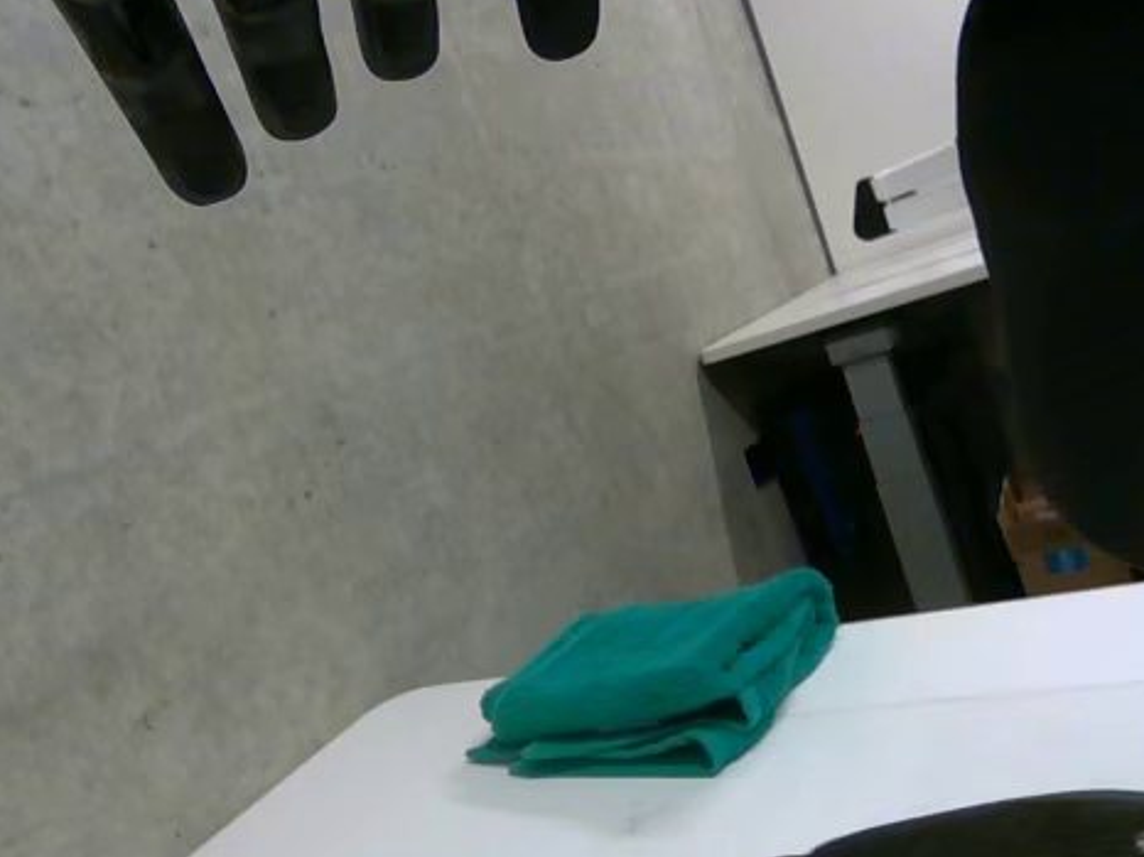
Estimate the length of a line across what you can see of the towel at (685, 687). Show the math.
True size ≈ 22.7 cm
Edges: (491, 730), (822, 657)
Size in pixels = √((822 - 491)² + (730 - 657)²) = 339 px
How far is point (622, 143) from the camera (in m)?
1.702
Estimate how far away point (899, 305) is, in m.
1.577
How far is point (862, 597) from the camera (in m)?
1.928
